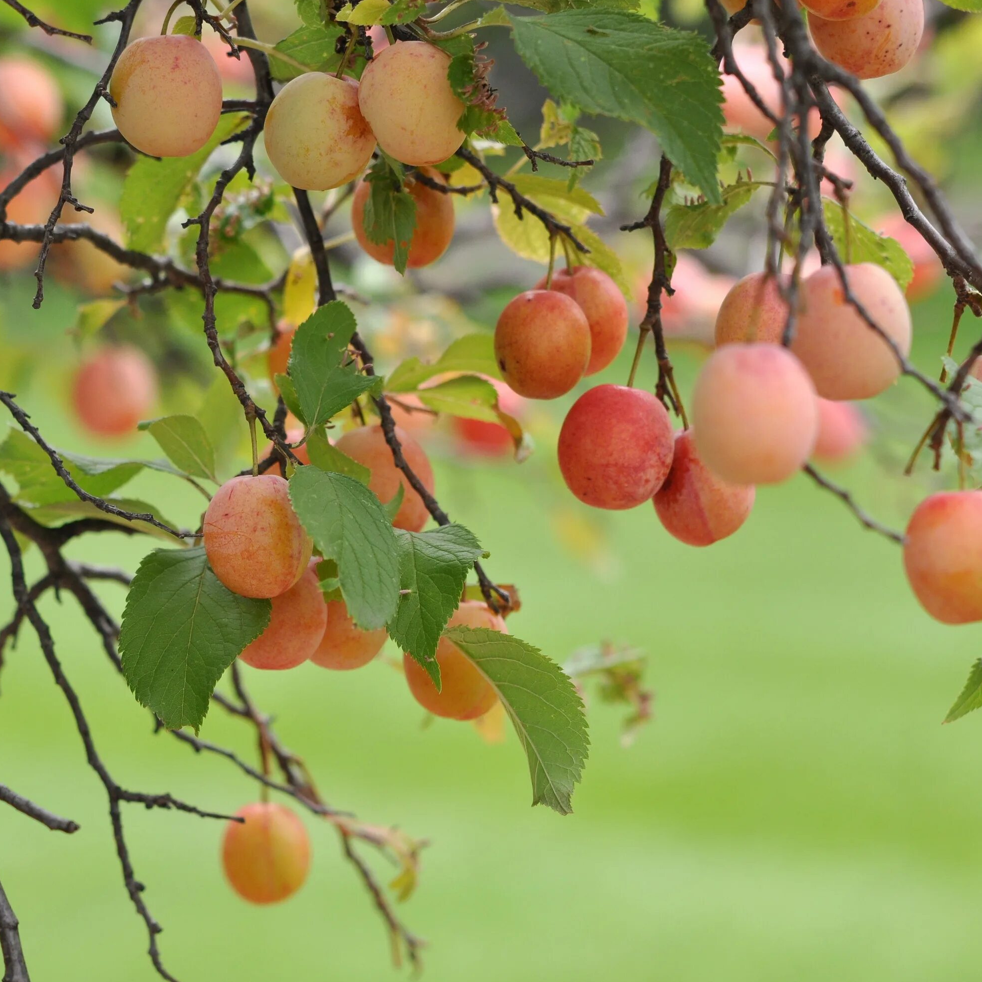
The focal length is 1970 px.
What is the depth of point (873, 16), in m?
0.546
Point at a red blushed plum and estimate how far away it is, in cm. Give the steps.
Location: (754, 413)
Endpoints: (747, 344), (760, 483)
Size in the image = sqrt((760 - 747)^2 + (483 - 344)^2) = 140 px
Real size ≈ 3.1 cm
Distance = focal length * real size / size in the image = 1970 * 3.1 / 140 = 43.6 cm
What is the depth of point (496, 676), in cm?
59.6
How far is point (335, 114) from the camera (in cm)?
54.8
